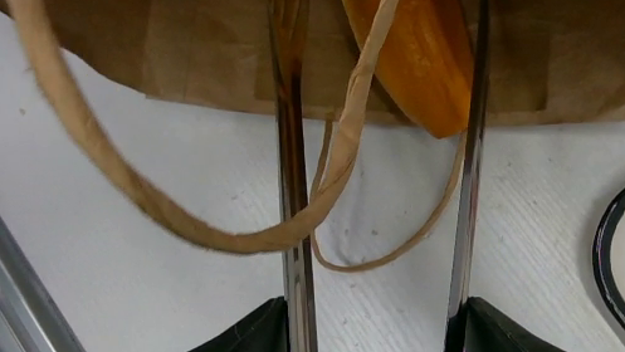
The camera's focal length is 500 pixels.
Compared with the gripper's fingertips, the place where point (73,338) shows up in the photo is lower.
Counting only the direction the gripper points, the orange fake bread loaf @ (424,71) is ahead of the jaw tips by 109mm.
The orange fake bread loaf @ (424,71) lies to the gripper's right.
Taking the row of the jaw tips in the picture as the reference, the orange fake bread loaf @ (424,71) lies above it.
